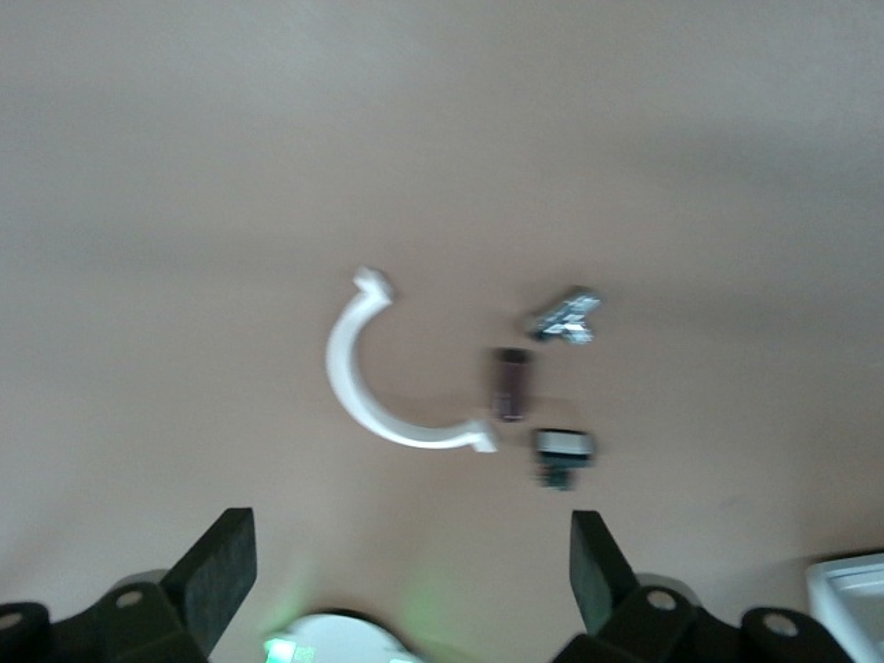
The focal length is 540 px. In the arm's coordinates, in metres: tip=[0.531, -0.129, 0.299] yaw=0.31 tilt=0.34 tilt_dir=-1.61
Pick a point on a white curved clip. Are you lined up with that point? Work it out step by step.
White curved clip: at (376, 293)
Spot straight below the gripper: (476, 265)
Error right in the picture ~ -0.083 m
Error up in the picture ~ -0.019 m
Picture right, in the arm's axes = (cos(yaw), sin(yaw)) = (cos(0.31), sin(0.31)) = (0.952, 0.305)
Picture up, in the arm's axes = (-sin(yaw), cos(yaw)) = (-0.305, 0.952)
Move = error right * picture right + error up * picture up = -0.083 * (0.952, 0.305) + (-0.019) * (-0.305, 0.952) = (-0.073, -0.043) m
Target = tip + move = (0.531, -0.129) + (-0.073, -0.043) = (0.458, -0.172) m
Length of the move = sqrt((-0.073)**2 + (-0.043)**2) = 0.085 m
Lined up (within 0.02 m)? 0.085 >= 0.02, so no
